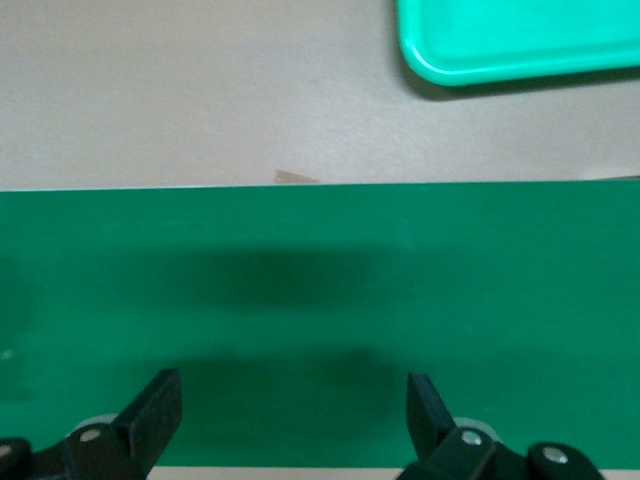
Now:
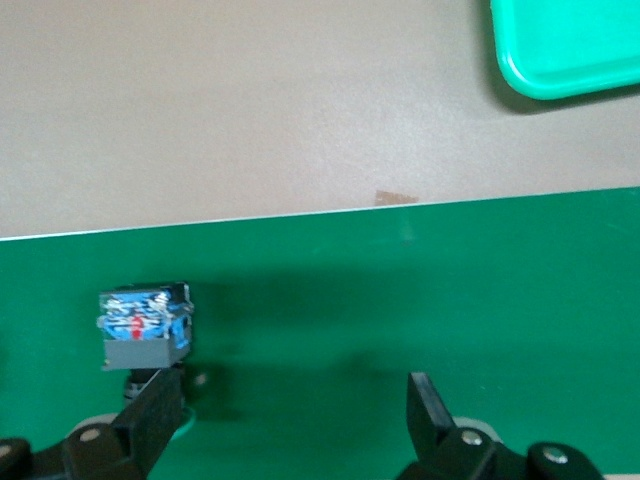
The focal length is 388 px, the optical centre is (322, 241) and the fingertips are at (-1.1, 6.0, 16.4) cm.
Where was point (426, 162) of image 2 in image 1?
[329, 143]
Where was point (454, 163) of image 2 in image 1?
[358, 146]
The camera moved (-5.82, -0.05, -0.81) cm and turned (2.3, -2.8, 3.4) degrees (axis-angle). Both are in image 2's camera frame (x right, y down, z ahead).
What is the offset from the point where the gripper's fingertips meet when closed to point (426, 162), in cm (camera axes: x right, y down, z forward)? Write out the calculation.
Same point in image 1: (329, 143)
Lens distortion: small
Without the rotation = (329, 143) rotated by (-2.3, 2.8, -3.4) degrees = (343, 158)
Parallax in x = 343 - 426 = -83 px
Pixels from centre = 343 - 322 = 21 px
Depth = (focal length * move right - pixels from centre * move ahead) / parallax = (388 * (-5.82) - 21 * (-0.81)) / (-83) = (-2258.16 - (-17.01)) / (-83) = -2241.15 / (-83) = 27.0 cm
Right of the camera = (x - centre x) * depth / focal length = (426 - 322) * 27.0 / 388 = 7.2 cm
Down from the camera = (y - centre y) * depth / focal length = (162 - 241) * 27.0 / 388 = -5.5 cm
Offset = (right, down, depth) - fingertips = (7.2, -5.5, 27.0) - (-1.1, 6.0, 16.4) = (8.3, -11.5, 10.6) cm
Between the fingers? no
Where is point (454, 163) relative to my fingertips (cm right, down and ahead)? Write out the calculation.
Same point in image 1: (358, 146)
Lens distortion: small
Without the rotation = (358, 146) rotated by (-2.3, 2.8, -3.4) degrees = (372, 159)
Parallax in x = 372 - 454 = -82 px
Pixels from centre = 372 - 322 = 50 px
Depth = (focal length * move right - pixels from centre * move ahead) / parallax = (388 * (-5.82) - 50 * (-0.81)) / (-82) = (-2258.16 - (-40.5)) / (-82) = -2217.66 / (-82) = 27.0 cm
Right of the camera = (x - centre x) * depth / focal length = (454 - 322) * 27.0 / 388 = 9.2 cm
Down from the camera = (y - centre y) * depth / focal length = (163 - 241) * 27.0 / 388 = -5.4 cm
Offset = (right, down, depth) - fingertips = (9.2, -5.4, 27.0) - (-1.1, 6.0, 16.4) = (10.3, -11.4, 10.6) cm
Between the fingers? no
